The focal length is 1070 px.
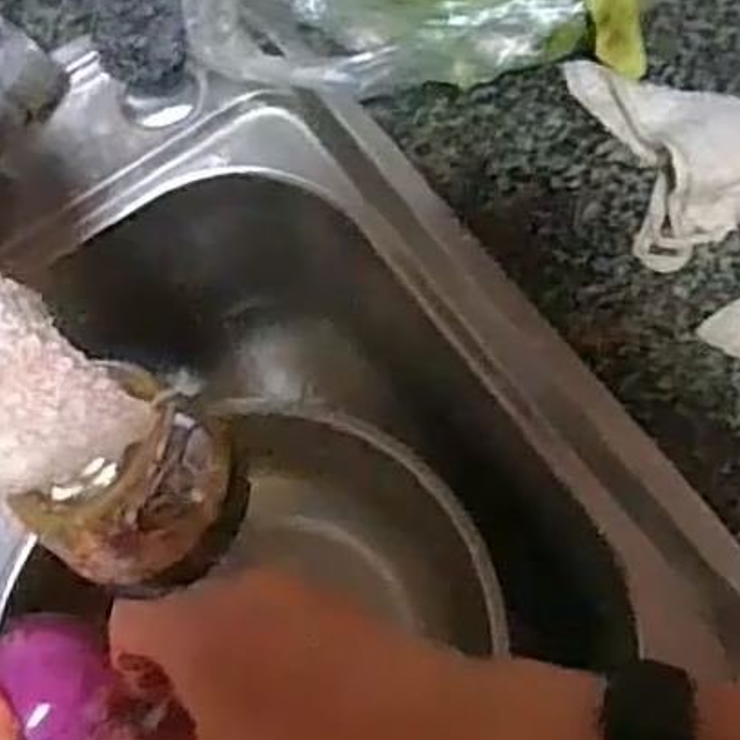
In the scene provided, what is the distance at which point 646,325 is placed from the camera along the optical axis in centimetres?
44.6

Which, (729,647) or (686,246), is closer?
(729,647)

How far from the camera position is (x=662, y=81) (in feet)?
1.576

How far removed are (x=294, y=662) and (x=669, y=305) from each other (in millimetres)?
221

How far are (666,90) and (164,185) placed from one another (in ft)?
0.760

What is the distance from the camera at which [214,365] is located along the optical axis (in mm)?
623

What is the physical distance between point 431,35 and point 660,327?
0.518ft

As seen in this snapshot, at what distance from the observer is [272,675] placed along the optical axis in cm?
32.8

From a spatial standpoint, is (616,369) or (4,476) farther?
(616,369)

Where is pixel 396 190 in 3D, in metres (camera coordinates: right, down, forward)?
(0.012, -0.080, 0.467)

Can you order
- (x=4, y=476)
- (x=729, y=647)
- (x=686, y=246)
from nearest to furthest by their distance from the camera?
1. (x=4, y=476)
2. (x=729, y=647)
3. (x=686, y=246)

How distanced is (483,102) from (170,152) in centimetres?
14.5

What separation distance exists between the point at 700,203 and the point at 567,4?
0.103 m

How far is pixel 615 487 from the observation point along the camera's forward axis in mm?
435

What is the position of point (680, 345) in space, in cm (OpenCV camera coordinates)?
(13.0, -1.1, 44.3)

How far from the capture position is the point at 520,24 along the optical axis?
441 millimetres

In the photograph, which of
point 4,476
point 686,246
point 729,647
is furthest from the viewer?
point 686,246

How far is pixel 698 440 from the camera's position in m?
0.433

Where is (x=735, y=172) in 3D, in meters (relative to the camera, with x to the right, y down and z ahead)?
(0.158, -0.085, 0.447)

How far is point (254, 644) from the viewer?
0.333m

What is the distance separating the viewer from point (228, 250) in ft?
1.990

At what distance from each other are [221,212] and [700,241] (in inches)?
10.75

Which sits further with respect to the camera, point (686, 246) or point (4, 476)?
point (686, 246)
